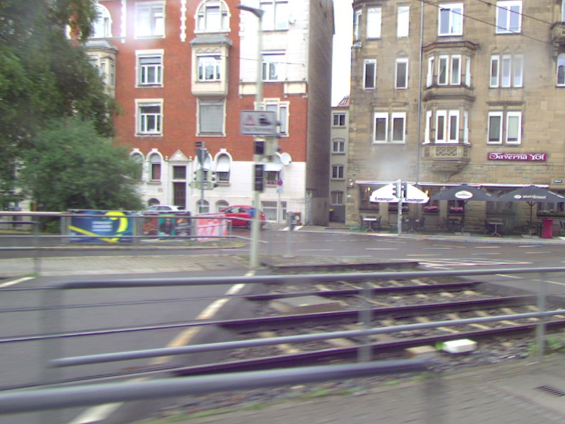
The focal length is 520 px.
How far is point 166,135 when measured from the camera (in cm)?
3876

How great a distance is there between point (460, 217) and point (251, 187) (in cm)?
1442

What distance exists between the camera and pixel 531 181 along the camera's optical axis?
3057cm

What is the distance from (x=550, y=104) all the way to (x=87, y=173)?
2850 centimetres

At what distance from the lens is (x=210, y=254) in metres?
11.9

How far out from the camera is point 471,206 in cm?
3412

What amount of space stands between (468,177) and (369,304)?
28.8 m

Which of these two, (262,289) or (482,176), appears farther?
(482,176)

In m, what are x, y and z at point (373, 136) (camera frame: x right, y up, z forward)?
(6.22, 4.88, 35.56)

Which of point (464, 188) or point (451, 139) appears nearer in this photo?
point (464, 188)

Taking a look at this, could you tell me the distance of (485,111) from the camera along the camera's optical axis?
3375 centimetres

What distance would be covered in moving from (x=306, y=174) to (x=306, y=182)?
0.59 meters

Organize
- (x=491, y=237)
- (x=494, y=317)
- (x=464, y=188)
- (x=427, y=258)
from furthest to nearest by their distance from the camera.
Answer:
1. (x=464, y=188)
2. (x=491, y=237)
3. (x=427, y=258)
4. (x=494, y=317)

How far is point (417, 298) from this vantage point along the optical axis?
29.2 feet

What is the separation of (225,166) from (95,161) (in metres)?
20.4

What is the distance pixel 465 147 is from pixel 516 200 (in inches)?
179

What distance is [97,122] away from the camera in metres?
22.0

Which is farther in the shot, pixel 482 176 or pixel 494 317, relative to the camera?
pixel 482 176

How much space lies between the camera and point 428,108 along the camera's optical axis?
3398 cm

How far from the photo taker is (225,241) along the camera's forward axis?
1829cm

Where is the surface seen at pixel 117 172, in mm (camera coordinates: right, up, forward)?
(-5596, 1298, 17821)

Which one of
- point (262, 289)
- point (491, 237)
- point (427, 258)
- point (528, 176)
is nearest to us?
point (262, 289)

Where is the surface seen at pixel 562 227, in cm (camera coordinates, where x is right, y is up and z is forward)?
(1779, -95, 3301)
